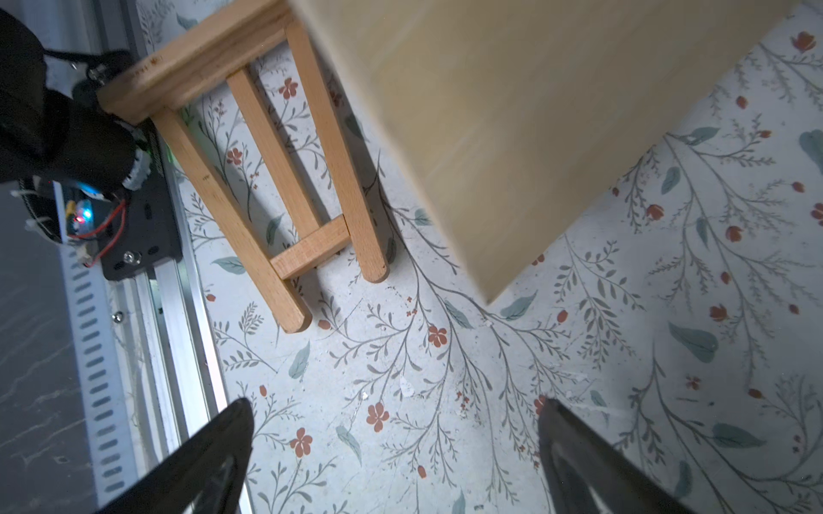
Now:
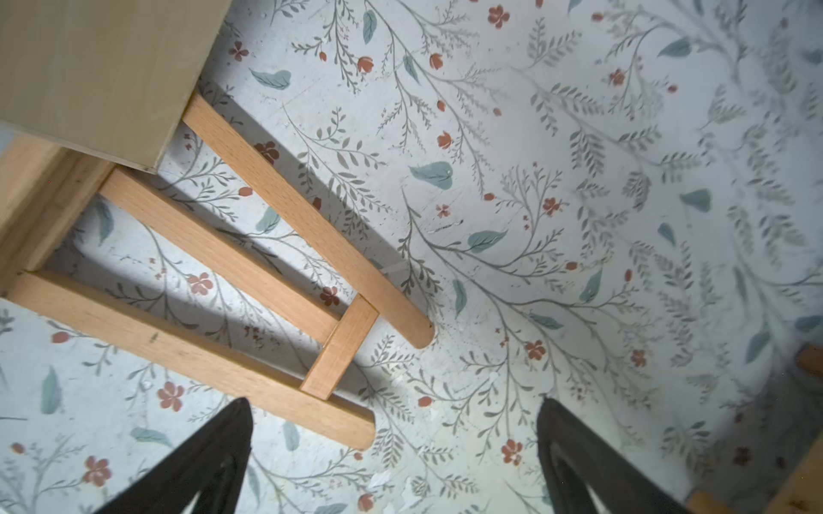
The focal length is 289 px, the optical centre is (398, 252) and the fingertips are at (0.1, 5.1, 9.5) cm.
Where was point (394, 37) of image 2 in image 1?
[693, 197]
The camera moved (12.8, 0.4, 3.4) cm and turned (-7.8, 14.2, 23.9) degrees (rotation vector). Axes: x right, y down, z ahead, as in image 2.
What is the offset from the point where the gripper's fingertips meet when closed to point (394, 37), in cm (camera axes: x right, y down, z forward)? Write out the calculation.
In image 1: (693, 197)
Lens distortion: small
Corrected for the turn = (693, 197) rotated by (7.8, -14.2, -23.9) degrees = (541, 80)
Disparity in x = 541 - 394 = 147 px
Pixels from centre = 541 - 398 = 143 px
Depth = (focal length * move right - pixels from centre * move ahead) / disparity = (289 * 12.8 - 143 * 3.4) / 147 = (3699.2 - 486.2) / 147 = 3213 / 147 = 21.9 cm
Right of the camera: about -0.3 cm
Down from the camera: about -15.3 cm
From the fingertips = (right, down, depth) - fingertips = (-0.3, -15.3, 21.9) - (0.1, 5.1, 9.5) = (-0.4, -20.4, 12.4) cm
Between the fingers? no
